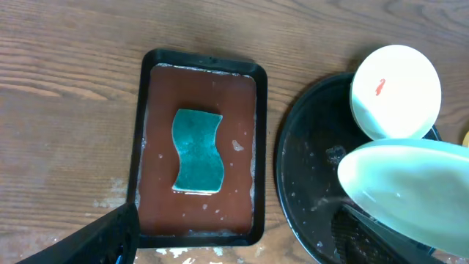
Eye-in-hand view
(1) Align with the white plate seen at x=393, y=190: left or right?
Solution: right
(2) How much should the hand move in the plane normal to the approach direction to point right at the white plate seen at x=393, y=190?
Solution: right: 21.5cm and down: 14.1cm
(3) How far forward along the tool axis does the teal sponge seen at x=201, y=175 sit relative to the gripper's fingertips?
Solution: about 20.6cm
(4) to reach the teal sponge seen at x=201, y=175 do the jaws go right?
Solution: no
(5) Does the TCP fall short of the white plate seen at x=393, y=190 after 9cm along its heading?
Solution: yes
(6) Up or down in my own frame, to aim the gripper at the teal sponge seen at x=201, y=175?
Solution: down
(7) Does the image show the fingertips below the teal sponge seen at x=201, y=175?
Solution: yes
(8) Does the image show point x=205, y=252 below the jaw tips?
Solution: yes
